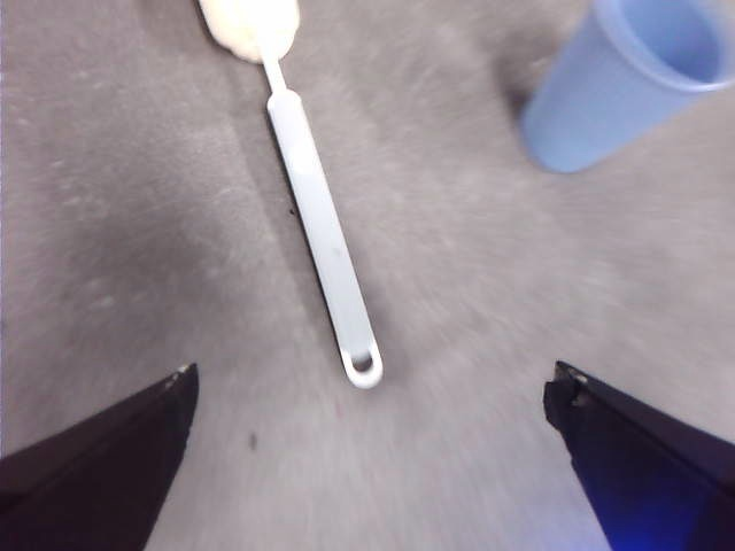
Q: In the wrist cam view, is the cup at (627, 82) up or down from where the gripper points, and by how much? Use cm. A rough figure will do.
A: Up: 7 cm.
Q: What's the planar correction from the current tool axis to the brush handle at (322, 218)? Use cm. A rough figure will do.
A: Left: 3 cm, up: 0 cm.
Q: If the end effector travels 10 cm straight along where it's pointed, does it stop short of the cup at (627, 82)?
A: Yes.
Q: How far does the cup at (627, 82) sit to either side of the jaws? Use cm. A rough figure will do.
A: Right: 13 cm.
